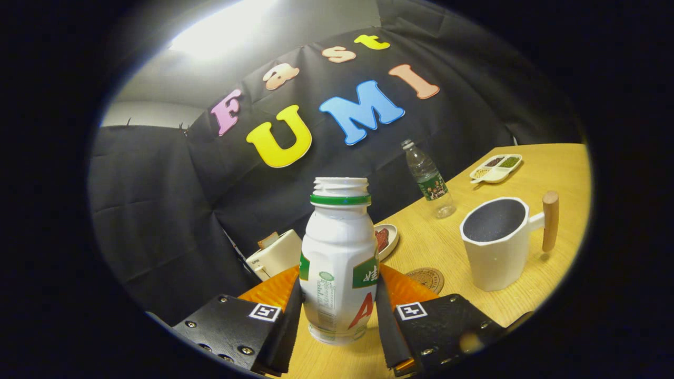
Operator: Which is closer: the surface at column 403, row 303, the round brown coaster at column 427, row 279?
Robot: Looks like the surface at column 403, row 303.
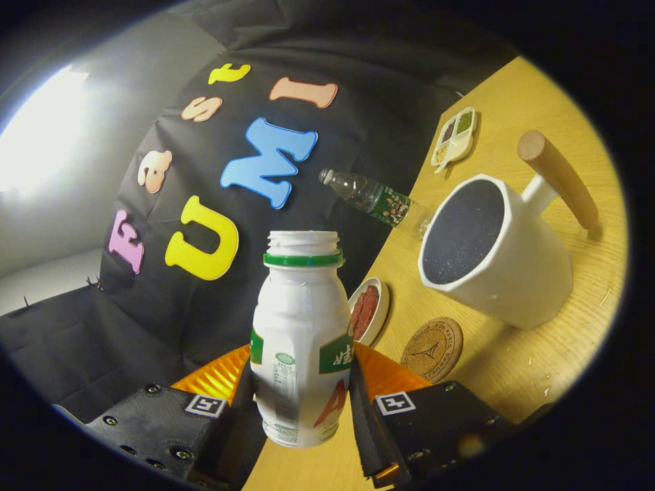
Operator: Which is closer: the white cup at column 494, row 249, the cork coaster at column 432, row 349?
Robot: Looks like the white cup.
